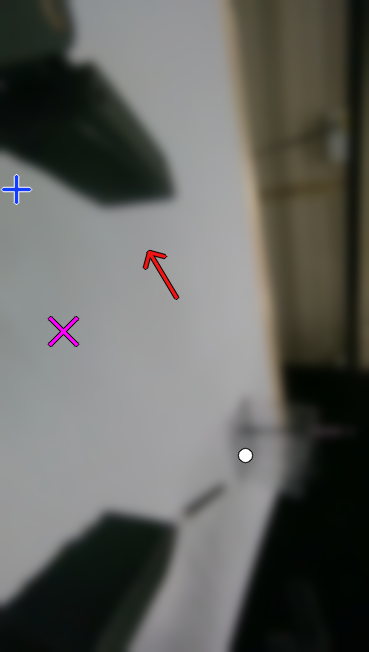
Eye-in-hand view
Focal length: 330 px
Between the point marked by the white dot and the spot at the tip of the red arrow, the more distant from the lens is the point marked by the white dot.
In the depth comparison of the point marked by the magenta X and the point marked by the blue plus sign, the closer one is the point marked by the blue plus sign.
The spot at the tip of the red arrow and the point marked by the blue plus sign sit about 12 centimeters from each other.
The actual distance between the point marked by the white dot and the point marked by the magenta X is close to 36 centimeters.
